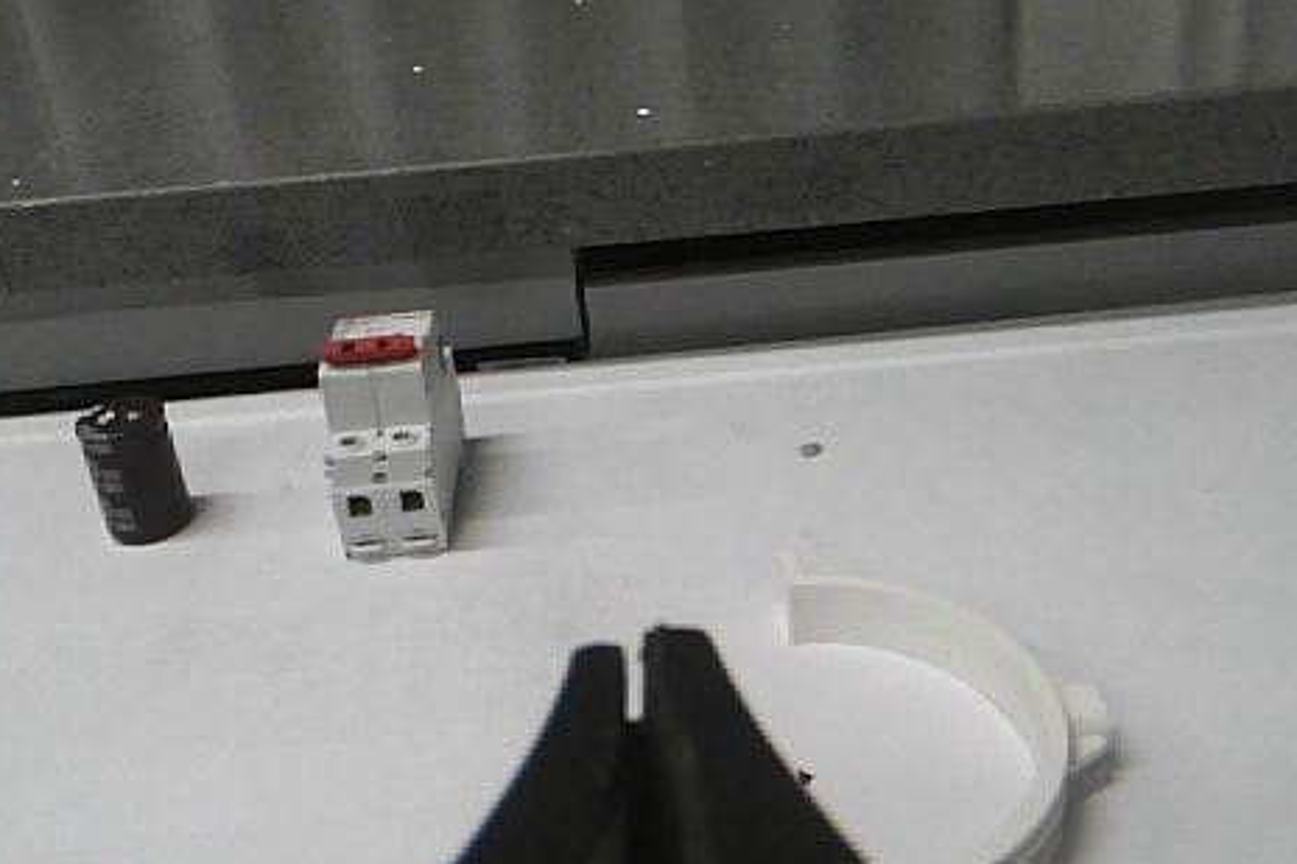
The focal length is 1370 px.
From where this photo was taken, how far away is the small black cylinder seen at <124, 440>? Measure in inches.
The small black cylinder seen at <124, 440> sits about 18.7 inches away.

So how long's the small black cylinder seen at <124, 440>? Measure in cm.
Somewhere around 5.1 centimeters.

